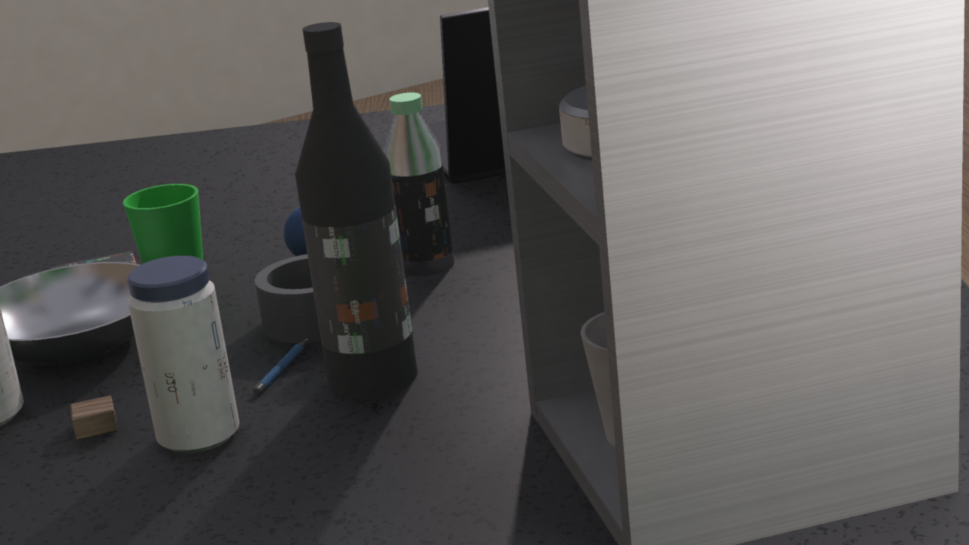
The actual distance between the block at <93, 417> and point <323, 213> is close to 0.25 m.
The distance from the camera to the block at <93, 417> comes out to 1.24 m.
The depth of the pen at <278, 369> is 1.32 m.
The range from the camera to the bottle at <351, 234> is 1.21 m.
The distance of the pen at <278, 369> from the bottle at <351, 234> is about 0.17 m.
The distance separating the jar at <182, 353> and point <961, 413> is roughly 0.58 m.
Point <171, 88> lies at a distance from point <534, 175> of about 3.33 m.
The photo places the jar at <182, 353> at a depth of 1.17 m.
